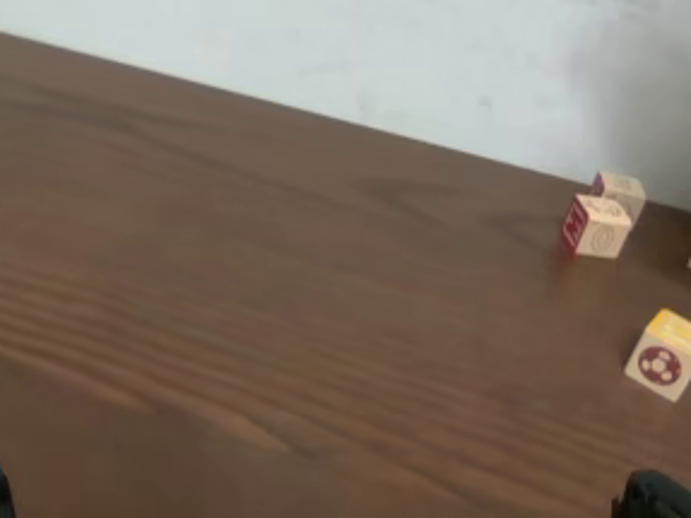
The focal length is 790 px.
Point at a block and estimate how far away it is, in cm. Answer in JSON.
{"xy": [672, 350], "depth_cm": 39.3}
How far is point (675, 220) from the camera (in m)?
0.588
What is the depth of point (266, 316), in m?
0.400
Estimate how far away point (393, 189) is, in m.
0.543
